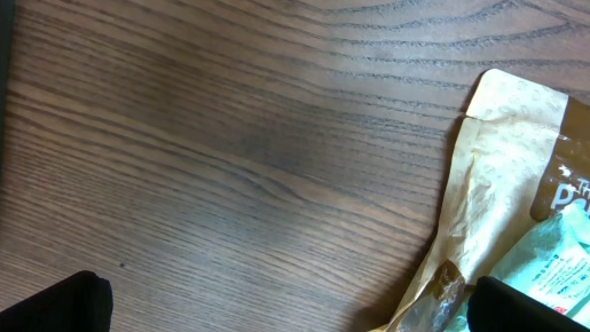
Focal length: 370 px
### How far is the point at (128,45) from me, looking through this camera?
19.5 cm

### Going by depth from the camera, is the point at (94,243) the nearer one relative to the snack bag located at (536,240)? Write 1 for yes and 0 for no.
0

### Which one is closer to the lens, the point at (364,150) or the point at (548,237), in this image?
the point at (548,237)

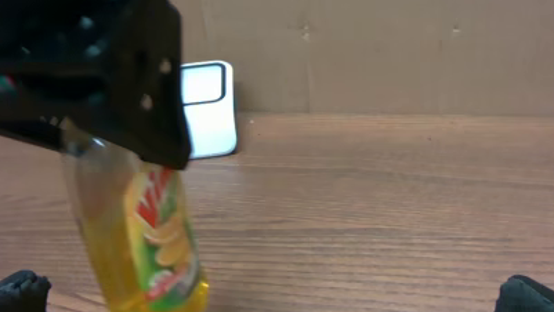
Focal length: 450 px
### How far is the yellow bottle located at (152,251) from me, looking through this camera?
22.3 cm

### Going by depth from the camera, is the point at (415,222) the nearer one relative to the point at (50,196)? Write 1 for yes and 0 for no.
1

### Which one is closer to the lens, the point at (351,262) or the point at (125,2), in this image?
the point at (125,2)

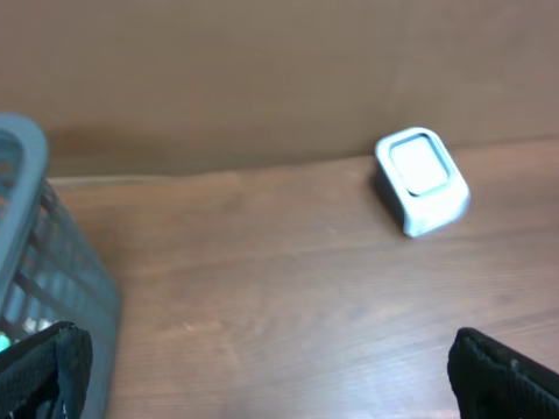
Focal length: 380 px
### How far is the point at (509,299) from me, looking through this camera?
48.5 cm

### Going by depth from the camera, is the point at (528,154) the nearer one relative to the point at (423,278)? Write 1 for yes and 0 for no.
0

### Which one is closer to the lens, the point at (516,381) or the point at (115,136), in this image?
the point at (516,381)

